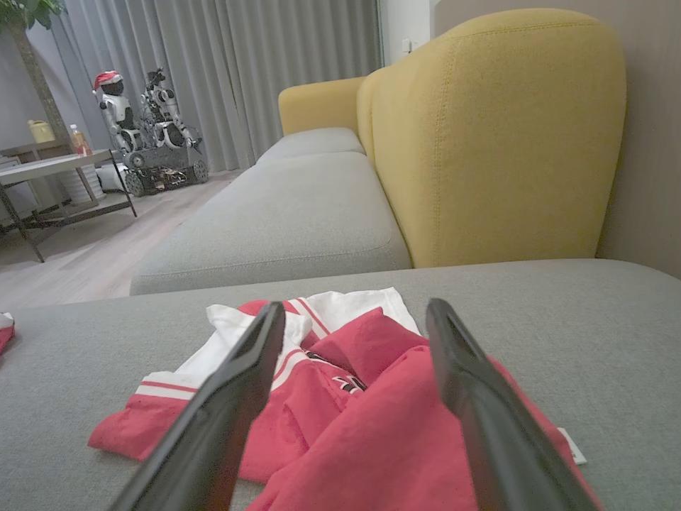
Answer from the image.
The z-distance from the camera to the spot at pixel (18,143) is 281.5 cm.
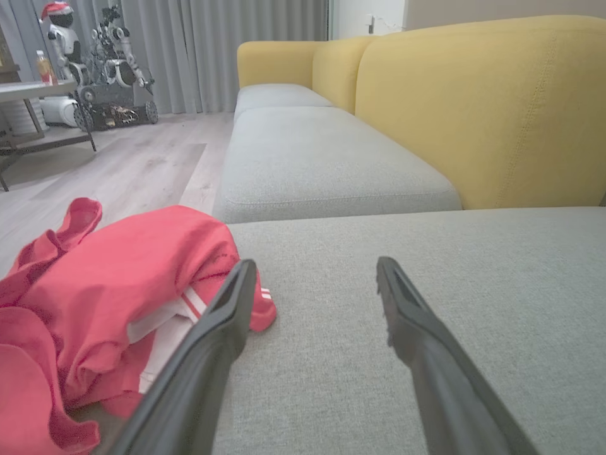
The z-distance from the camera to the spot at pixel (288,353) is 25.1 cm.
